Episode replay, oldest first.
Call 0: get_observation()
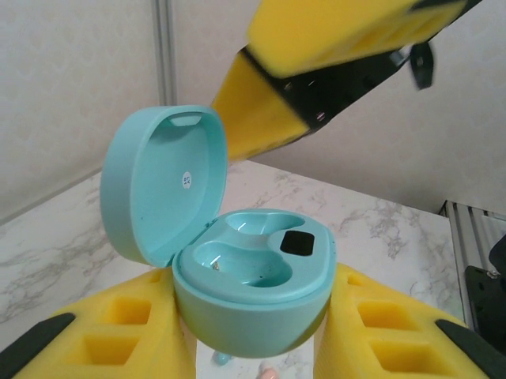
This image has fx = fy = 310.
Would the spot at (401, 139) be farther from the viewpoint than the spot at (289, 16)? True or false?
true
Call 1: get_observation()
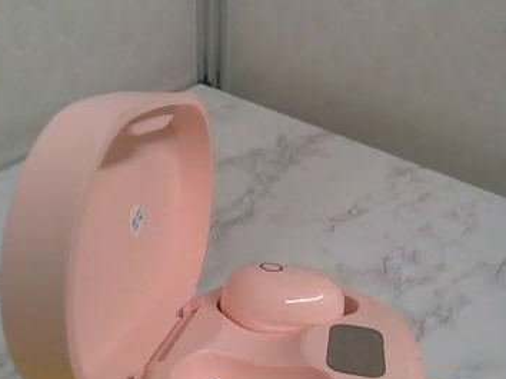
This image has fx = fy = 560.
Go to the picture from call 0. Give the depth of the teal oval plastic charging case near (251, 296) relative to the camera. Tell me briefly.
6 cm.
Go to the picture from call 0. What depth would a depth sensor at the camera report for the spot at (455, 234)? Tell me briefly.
59 cm or so.
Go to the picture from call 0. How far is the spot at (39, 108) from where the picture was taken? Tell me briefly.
Close to 55 cm.
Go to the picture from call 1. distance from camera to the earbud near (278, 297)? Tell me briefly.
9 cm from the camera.
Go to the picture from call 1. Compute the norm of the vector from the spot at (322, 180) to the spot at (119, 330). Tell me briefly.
approx 60 cm
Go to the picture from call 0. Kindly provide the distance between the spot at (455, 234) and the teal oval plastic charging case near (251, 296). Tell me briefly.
66 cm or so.
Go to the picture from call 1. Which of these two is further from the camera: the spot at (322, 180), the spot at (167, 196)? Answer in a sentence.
The more distant is the spot at (322, 180).
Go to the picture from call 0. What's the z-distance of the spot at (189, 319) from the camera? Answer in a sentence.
The camera is 7 cm from the spot at (189, 319).
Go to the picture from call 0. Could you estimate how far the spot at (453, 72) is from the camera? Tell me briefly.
Around 57 cm.
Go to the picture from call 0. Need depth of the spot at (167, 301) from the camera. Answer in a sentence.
I'd estimate 7 cm.
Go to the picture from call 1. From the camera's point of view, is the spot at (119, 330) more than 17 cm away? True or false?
false
